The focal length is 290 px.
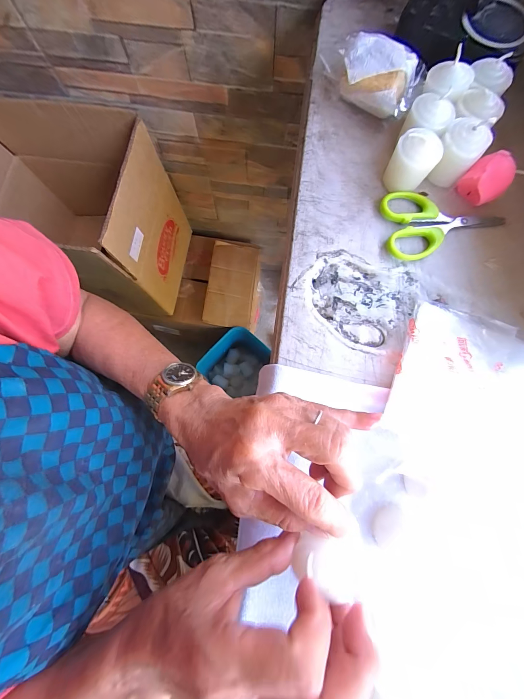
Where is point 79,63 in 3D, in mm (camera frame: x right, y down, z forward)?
(-299, -469, 482)

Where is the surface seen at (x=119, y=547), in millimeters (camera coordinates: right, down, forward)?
(-113, 157, 232)

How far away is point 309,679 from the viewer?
0.402 feet

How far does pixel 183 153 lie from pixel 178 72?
15.4 centimetres

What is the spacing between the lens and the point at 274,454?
163mm

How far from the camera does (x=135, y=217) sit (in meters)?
0.555

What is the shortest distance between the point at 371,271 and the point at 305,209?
87 mm

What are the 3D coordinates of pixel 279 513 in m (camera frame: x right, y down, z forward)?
(0.011, 0.097, 0.174)

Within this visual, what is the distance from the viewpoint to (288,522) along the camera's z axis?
172 millimetres

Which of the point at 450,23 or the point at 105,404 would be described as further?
the point at 450,23

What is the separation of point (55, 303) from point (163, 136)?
539mm

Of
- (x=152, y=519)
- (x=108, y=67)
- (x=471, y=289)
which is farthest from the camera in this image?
(x=108, y=67)

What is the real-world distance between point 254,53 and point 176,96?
158 millimetres

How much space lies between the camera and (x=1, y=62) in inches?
19.78

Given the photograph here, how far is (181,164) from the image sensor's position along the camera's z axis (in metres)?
0.651

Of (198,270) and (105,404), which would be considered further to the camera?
(198,270)

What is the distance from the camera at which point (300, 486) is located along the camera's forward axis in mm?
155

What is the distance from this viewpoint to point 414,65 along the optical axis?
0.924 feet

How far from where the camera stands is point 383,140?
293mm

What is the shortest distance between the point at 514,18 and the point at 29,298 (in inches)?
19.13

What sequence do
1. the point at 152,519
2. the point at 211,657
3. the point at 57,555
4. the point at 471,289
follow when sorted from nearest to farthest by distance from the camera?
the point at 211,657, the point at 57,555, the point at 471,289, the point at 152,519

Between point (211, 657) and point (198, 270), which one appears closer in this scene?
point (211, 657)

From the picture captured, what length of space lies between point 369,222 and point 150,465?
1.000 ft
